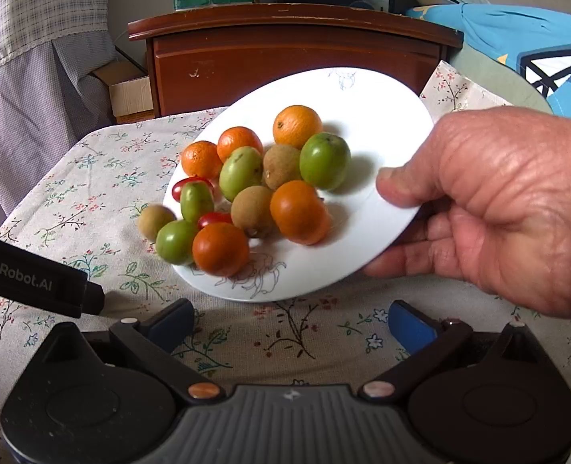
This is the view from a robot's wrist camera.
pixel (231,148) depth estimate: 17.8 cm
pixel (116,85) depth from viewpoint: 47.4 cm
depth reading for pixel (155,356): 6.7 cm
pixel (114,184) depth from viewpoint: 27.0 cm
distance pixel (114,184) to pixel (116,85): 35.6 cm
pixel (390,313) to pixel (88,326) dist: 17.0 cm
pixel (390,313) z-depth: 14.2 cm
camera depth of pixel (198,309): 15.6 cm
